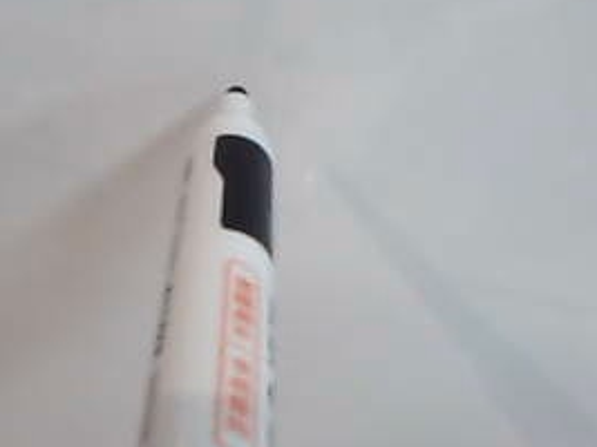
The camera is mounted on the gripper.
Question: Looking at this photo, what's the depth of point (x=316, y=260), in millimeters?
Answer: That's 214 mm.

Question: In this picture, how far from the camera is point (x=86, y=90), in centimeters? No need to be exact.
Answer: That's 22 cm.

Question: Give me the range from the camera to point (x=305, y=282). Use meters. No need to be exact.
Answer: Maybe 0.22 m.

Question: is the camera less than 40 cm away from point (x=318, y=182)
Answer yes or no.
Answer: Yes

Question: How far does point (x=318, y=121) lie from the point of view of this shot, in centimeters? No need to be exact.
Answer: It's about 20 cm away.

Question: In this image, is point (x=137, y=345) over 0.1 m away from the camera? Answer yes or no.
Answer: Yes

